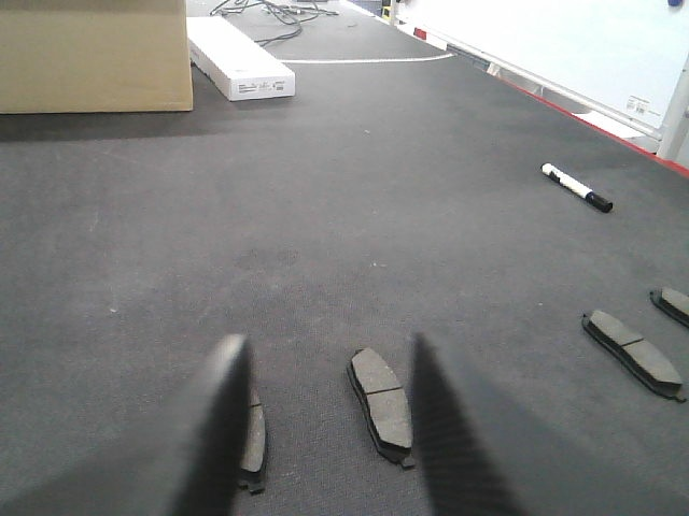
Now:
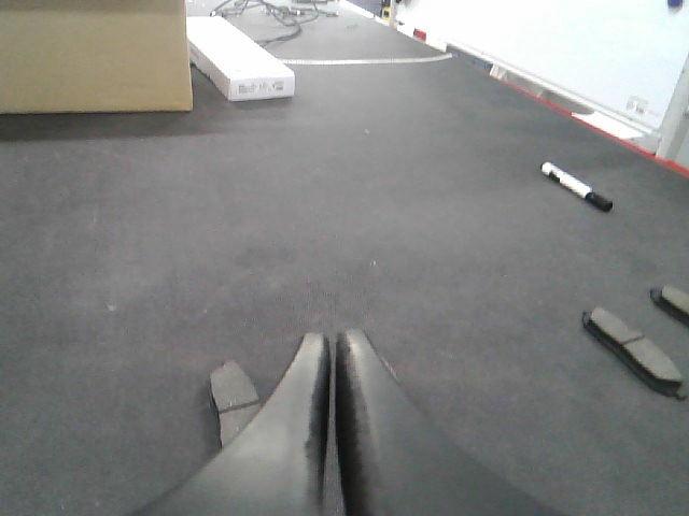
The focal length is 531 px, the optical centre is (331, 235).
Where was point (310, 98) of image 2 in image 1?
[311, 98]
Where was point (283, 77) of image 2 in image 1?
[284, 77]
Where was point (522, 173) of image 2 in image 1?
[523, 174]
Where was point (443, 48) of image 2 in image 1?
[443, 47]
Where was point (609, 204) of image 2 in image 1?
[609, 205]
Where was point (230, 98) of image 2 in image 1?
[231, 98]
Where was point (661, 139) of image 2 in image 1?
[662, 139]
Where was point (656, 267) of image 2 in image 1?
[656, 268]
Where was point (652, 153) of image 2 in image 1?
[653, 153]
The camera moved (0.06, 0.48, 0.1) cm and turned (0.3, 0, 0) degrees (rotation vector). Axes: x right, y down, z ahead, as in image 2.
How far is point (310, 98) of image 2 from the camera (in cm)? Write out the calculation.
In image 1: (311, 98)
Lens distortion: small
Corrected for the turn = (311, 98) rotated by (-0.3, 0, 0) degrees = (311, 101)
Disparity in y = 101 - 98 = 3 px, too small to triangulate
Depth ~ 109.4 cm
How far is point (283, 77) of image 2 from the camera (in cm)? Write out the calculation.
In image 1: (284, 77)
Lens distortion: small
Corrected for the turn = (284, 77) rotated by (-0.3, 0, 0) degrees = (284, 80)
Disparity in y = 80 - 77 = 3 px, too small to triangulate
Depth ~ 106.9 cm
